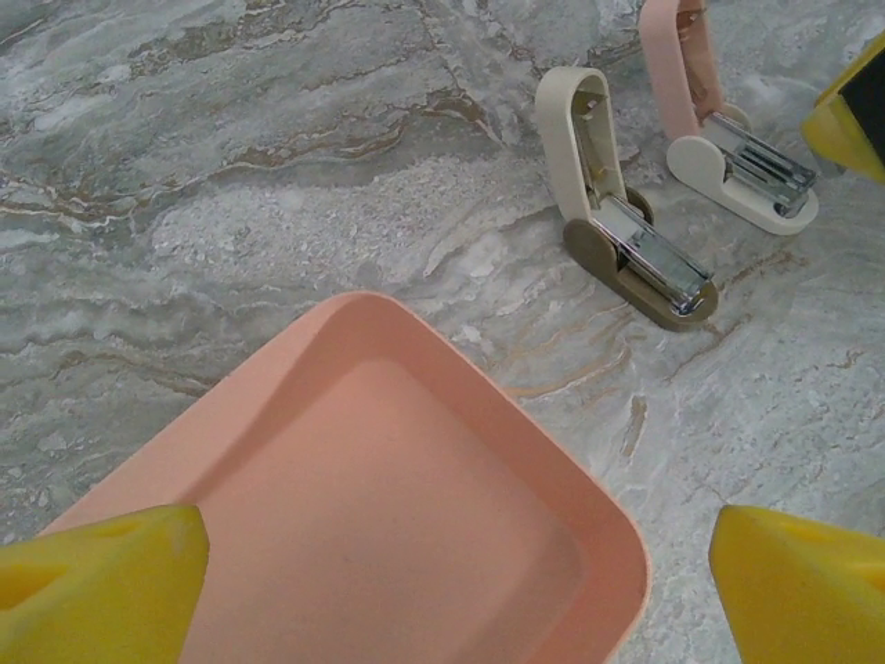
forward reach from fingertips to the beige spare stapler at [622, 222] (centimetres) ... 14
approach-axis distance from fingertips to the salmon-pink tray at [401, 469] (centimetres) ... 9
the beige spare stapler at [622, 222] horizontal side vs hand ... right
up/down move to align with the beige spare stapler at [622, 222] (tool frame) (centimetres) ... up 2
side offset from the fingertips to the salmon-pink tray at [401, 469] (centimetres) ... left 2
